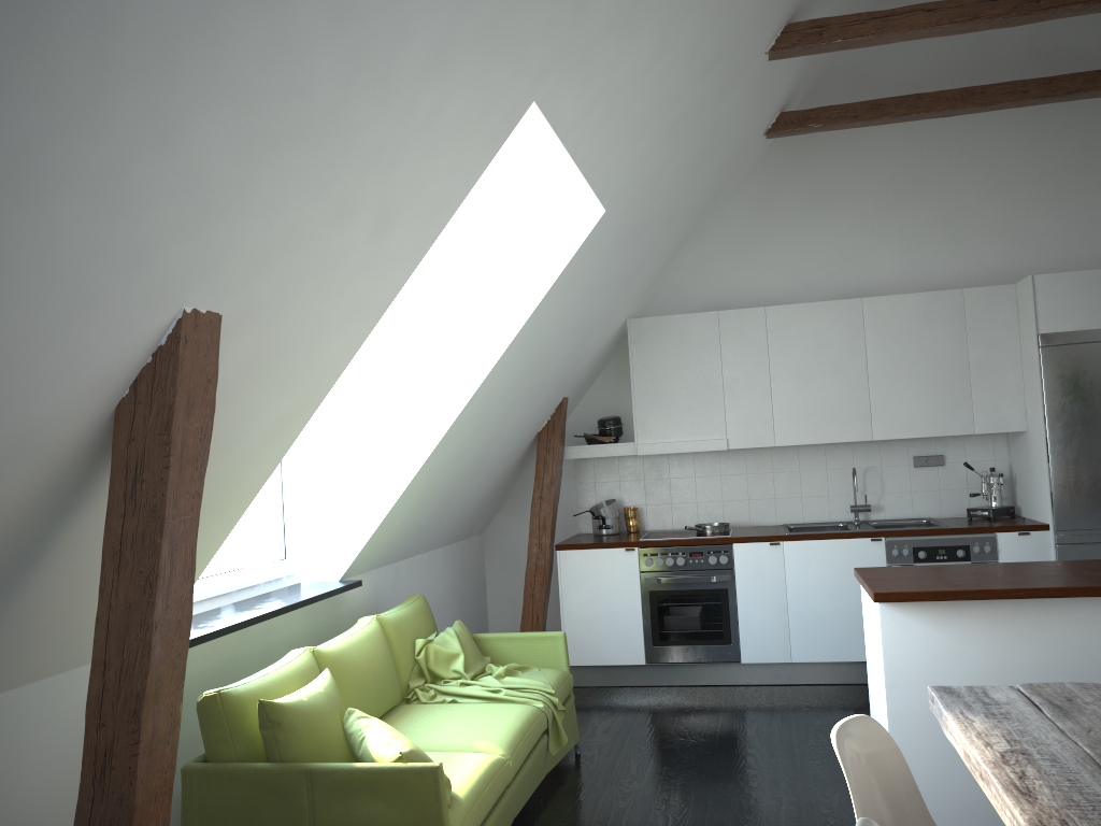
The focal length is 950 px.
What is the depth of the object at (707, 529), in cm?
630.4
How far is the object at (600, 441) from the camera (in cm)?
657.4
